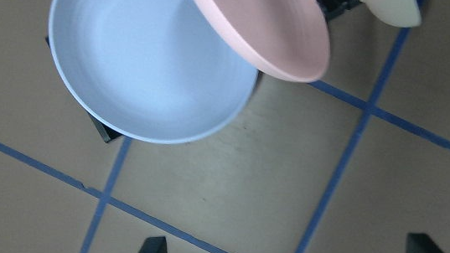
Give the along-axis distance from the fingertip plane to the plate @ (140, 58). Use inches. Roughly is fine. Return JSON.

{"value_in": 11}

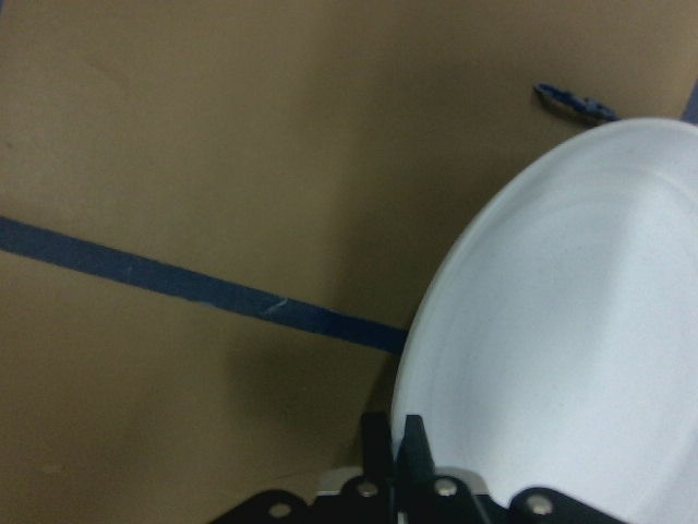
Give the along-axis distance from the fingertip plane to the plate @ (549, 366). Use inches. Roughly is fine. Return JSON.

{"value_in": 2}

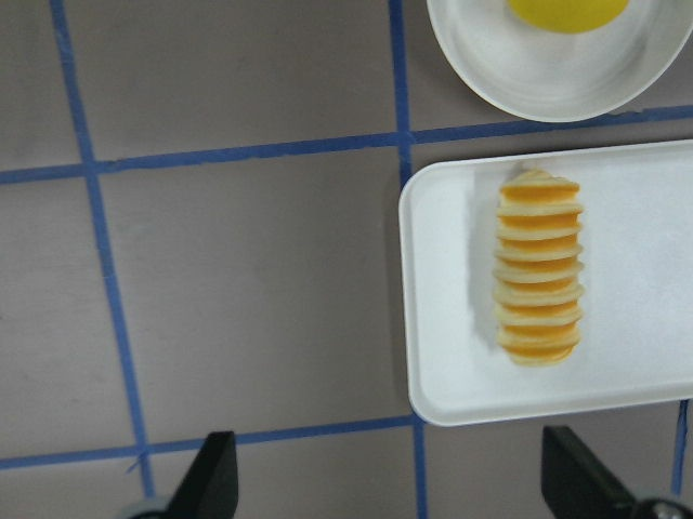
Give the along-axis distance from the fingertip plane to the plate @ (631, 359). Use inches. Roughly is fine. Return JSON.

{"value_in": 11}

